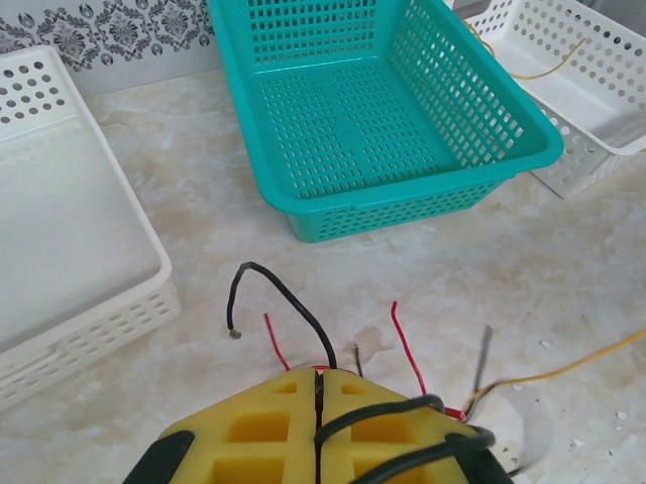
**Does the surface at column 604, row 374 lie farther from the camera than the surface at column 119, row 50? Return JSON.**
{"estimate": false}

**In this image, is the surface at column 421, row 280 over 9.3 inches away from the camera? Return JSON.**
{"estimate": true}

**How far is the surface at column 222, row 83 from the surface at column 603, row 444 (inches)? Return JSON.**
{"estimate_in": 21.7}

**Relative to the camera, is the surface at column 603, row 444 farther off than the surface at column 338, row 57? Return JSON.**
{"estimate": false}

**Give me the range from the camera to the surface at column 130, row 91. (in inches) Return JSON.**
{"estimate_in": 20.0}

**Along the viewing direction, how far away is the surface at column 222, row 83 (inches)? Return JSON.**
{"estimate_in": 20.7}

